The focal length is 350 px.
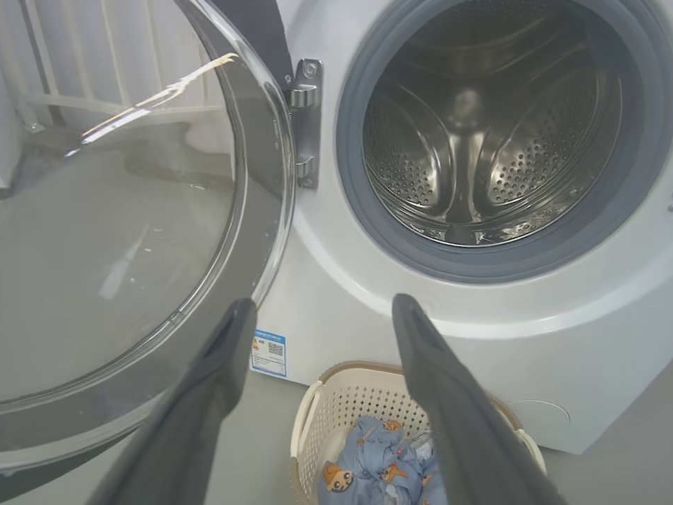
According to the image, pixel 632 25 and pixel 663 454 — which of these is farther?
pixel 663 454

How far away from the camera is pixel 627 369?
42.8 cm

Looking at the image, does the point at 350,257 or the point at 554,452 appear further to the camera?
the point at 554,452

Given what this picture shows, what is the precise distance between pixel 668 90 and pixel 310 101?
31.8cm

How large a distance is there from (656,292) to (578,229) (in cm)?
10.8

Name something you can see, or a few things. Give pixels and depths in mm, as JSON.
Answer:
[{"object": "basket", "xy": [334, 400], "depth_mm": 524}]

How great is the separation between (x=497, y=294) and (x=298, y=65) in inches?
13.86

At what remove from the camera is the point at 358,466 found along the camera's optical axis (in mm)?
434

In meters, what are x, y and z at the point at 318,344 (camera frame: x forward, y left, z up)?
(0.537, 0.028, -0.141)

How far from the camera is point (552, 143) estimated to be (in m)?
0.600

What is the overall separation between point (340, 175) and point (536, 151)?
1.417 ft

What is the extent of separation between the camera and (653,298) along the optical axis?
36.9cm

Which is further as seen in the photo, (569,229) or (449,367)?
(569,229)

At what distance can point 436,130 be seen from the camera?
0.634m

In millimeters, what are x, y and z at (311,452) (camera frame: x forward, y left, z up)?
(448, 32, -258)

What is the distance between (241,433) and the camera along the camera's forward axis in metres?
0.548

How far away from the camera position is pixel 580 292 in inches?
15.85

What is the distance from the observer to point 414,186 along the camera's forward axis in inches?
27.13
